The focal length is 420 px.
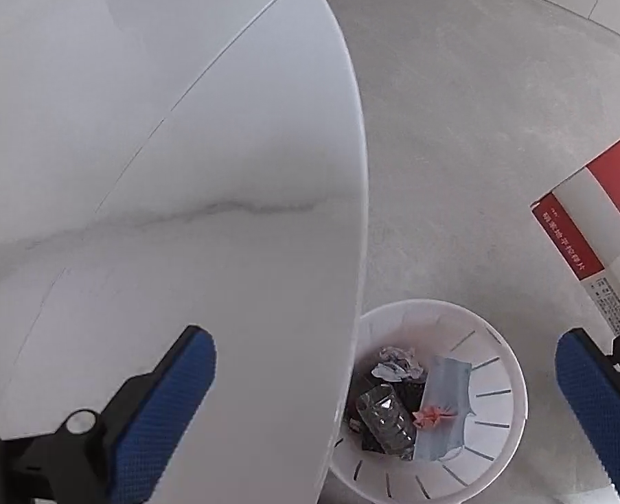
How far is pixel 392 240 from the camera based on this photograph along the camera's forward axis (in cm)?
108.8

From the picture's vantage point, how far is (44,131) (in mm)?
341

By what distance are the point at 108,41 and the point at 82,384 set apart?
34.0 centimetres

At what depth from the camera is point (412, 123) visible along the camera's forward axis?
121.8cm

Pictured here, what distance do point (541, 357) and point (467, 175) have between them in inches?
21.88

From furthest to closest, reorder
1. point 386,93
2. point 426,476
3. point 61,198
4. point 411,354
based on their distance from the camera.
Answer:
point 386,93
point 411,354
point 426,476
point 61,198

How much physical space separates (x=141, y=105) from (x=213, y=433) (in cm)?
27.0

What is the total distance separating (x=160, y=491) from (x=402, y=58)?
1424mm

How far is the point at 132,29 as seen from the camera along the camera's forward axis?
1.251 feet

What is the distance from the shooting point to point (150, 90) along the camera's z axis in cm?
34.3

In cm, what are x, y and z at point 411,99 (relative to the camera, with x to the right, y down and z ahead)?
(31.4, -48.6, 125.4)

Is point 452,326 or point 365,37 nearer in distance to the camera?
point 452,326

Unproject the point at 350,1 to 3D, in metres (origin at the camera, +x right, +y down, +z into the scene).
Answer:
(0.127, -0.987, 1.456)

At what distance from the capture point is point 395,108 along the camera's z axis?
4.079ft

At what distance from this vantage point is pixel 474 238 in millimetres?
1070

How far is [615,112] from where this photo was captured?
119.0cm

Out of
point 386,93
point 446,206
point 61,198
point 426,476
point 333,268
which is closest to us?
point 333,268

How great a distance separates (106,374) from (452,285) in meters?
0.922

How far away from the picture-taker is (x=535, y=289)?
100.5 cm

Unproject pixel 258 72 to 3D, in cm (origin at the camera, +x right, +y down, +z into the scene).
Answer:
(-4.8, -15.2, 33.9)

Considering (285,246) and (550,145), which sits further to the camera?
(550,145)

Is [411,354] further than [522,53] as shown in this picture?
No

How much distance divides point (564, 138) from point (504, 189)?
329 millimetres
